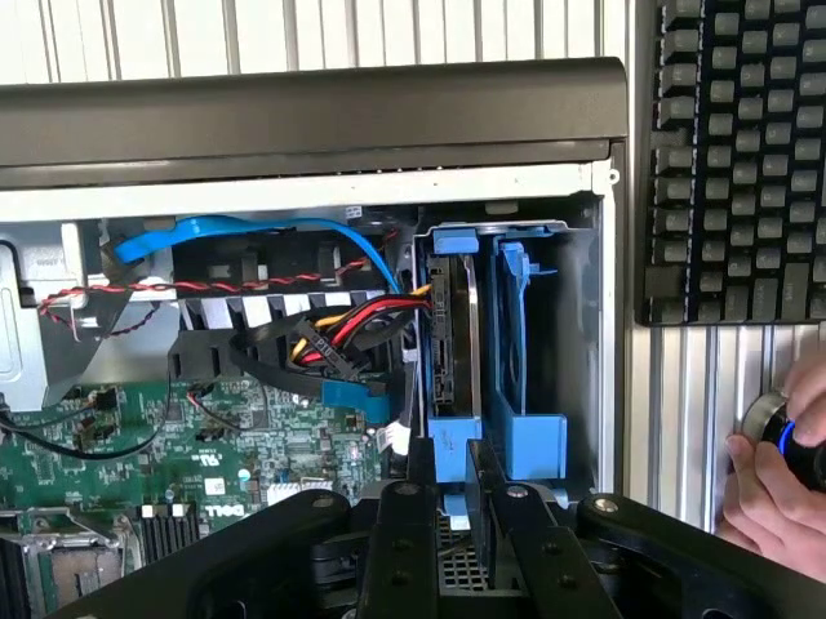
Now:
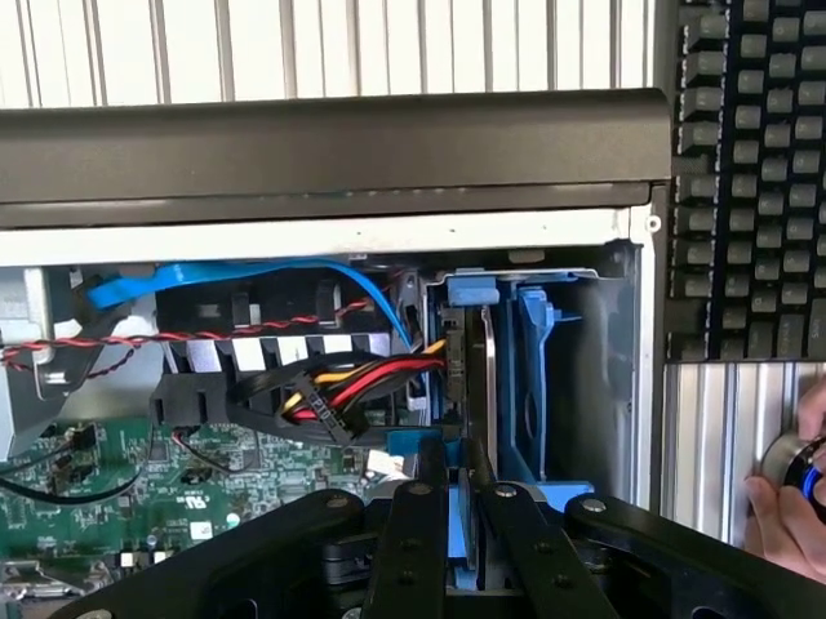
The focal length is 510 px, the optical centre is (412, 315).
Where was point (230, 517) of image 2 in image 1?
[241, 473]
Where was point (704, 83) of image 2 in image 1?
[680, 59]
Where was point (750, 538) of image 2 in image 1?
[729, 493]
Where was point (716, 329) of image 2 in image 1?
[695, 293]
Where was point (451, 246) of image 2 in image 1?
[434, 199]
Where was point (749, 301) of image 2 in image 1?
[725, 265]
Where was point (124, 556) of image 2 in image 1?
[145, 508]
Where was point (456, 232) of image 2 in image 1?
[438, 186]
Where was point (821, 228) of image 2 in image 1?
[793, 196]
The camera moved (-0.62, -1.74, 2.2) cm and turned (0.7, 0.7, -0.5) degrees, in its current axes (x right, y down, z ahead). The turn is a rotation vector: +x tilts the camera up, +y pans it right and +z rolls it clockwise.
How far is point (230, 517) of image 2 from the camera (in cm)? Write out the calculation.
Match in image 1: (241, 473)
Lens distortion: small
Corrected for the turn = (241, 473) rotated by (-0.7, -0.7, 0.5) degrees = (232, 479)
Shift in y = 479 - 517 = -38 px
Pixels from centre = 479 - 315 = 164 px
Depth = (focal length * move down - pixels from centre * move ahead) / shift = (510 * (-1.74) - 164 * 2.2) / (-38) = (-887.4 - 360.8) / (-38) = -1248.2 / (-38) = 32.8 cm
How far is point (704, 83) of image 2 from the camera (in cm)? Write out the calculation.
Match in image 1: (680, 59)
Lens distortion: small
Corrected for the turn = (680, 59) rotated by (-0.7, -0.7, 0.5) degrees = (673, 71)
Shift in x = 673 - 704 = -31 px
Pixels from centre = 673 - 412 = 261 px
Depth = (focal length * move right - pixels from centre * move ahead) / shift = (510 * (-0.62) - 261 * 2.2) / (-31) = (-316.2 - 574.2) / (-31) = -890.4 / (-31) = 28.7 cm
